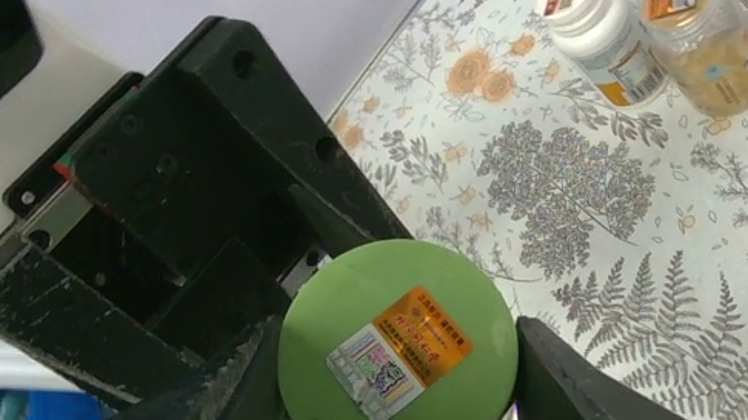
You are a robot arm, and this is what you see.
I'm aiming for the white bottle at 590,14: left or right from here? right
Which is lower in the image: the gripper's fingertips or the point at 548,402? the point at 548,402
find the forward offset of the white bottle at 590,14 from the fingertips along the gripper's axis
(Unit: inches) 10.7
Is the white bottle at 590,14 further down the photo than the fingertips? no
